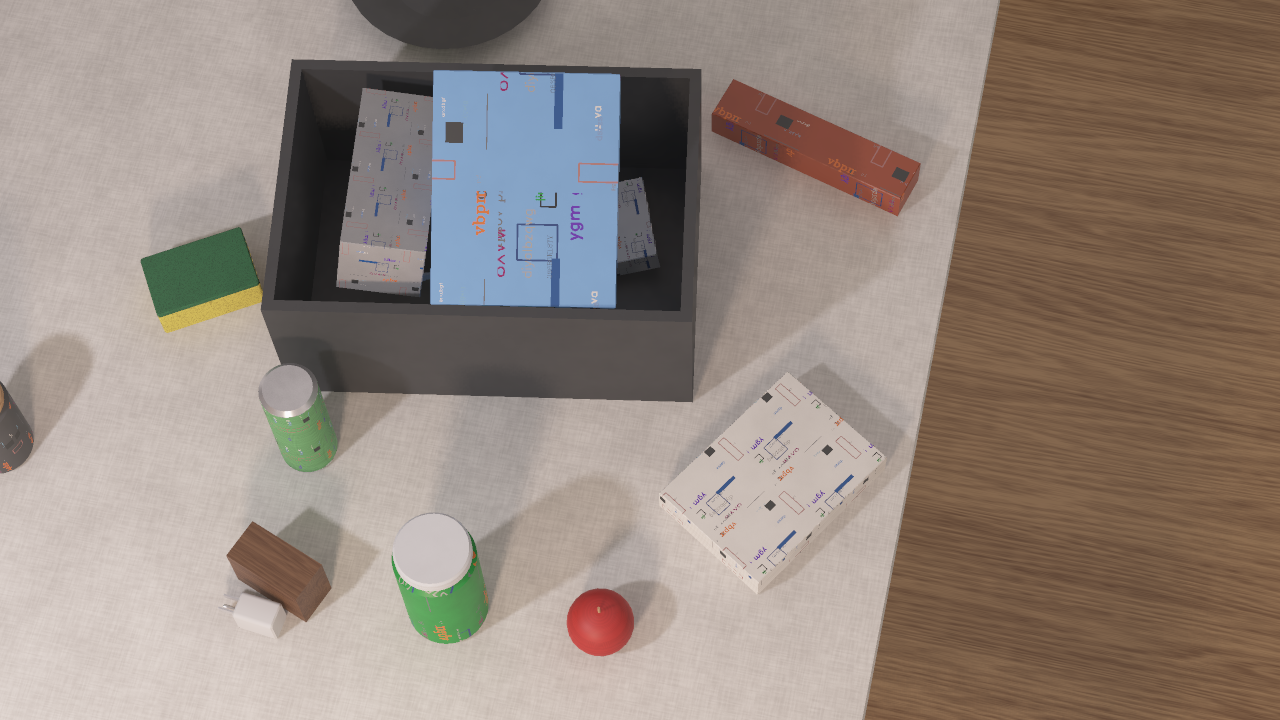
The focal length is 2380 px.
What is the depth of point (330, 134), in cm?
231.0
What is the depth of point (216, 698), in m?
2.124
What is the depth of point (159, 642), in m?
2.148
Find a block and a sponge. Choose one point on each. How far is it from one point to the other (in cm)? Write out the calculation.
Block: pixel (279, 571), depth ~ 210.8 cm
Sponge: pixel (202, 280), depth ~ 225.8 cm
Gap across the image ~ 27.9 cm
Depth gap = 225.8 - 210.8 = 15.0 cm
Distance = sqrt(gap across the image**2 + depth gap**2) = sqrt(27.9**2 + 15.0**2) = 31.7 cm
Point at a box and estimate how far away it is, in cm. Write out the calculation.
Location: (772, 482)
Edge pixels: (705, 547), (838, 415)
Size in pixels = sqrt((838 - 705)**2 + (547 - 415)**2) = 187 px
Real size ~ 17.6 cm
Distance from the camera = focal length * real size / size in pixels = 2380 * 17.6 / 187 = 224.0 cm
